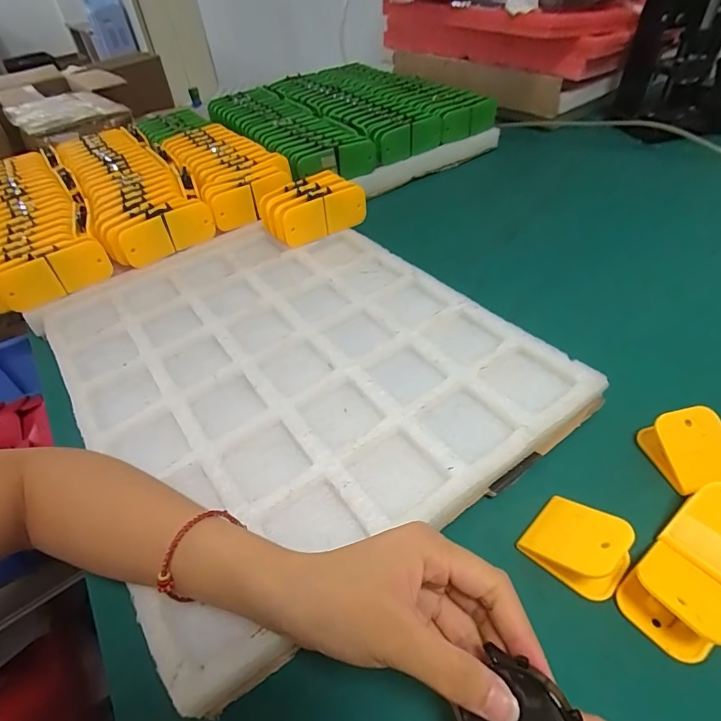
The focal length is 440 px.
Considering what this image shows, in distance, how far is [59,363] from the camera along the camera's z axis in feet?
1.352

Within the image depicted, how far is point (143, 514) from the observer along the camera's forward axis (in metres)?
0.242

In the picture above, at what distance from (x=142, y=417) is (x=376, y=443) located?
198 millimetres

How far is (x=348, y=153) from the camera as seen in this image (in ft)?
2.082

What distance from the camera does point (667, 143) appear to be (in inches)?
28.66

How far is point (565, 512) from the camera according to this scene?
29.4 cm

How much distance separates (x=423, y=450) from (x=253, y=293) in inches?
10.38

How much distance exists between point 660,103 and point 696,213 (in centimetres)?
28.9

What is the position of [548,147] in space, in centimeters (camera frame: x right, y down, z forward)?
(30.4, -34.6, 74.4)

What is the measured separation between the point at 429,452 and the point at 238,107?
2.475 ft

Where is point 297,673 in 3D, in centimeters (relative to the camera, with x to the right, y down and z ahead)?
(-3.7, 18.2, 25.1)

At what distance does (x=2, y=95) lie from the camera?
181.0cm

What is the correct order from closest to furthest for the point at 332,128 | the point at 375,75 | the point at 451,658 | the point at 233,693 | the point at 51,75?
the point at 451,658, the point at 233,693, the point at 332,128, the point at 375,75, the point at 51,75

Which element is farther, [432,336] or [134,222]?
[134,222]

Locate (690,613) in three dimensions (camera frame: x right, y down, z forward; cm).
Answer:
(17.3, 13.3, 23.7)

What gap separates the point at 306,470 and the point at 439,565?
131mm

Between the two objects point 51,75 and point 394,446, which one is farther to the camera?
point 51,75

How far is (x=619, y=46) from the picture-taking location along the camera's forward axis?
0.740 metres

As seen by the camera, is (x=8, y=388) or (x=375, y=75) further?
(x=375, y=75)

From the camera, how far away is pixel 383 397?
35.9 cm

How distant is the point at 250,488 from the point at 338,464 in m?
0.064

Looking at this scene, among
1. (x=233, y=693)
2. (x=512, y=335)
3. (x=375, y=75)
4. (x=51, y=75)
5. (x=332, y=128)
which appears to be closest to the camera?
(x=233, y=693)

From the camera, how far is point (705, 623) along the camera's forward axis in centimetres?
23.4
